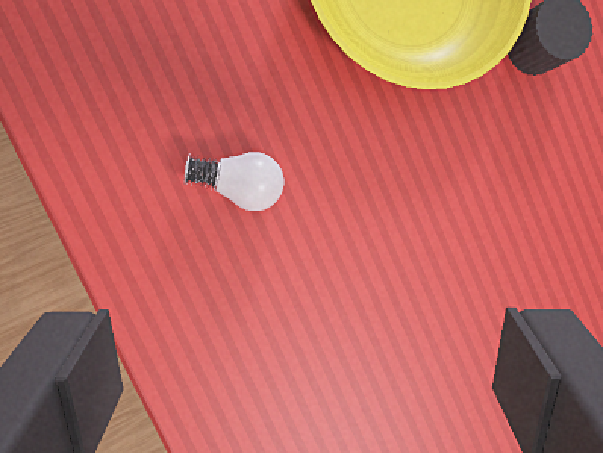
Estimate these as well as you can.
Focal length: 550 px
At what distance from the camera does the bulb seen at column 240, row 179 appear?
22.9 centimetres
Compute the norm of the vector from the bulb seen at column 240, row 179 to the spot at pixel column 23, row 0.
11.7 centimetres
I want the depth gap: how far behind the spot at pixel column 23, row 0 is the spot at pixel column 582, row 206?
5.9 centimetres
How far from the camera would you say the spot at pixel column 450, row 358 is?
27.3 centimetres
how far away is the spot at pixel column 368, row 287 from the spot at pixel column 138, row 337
10.8 centimetres
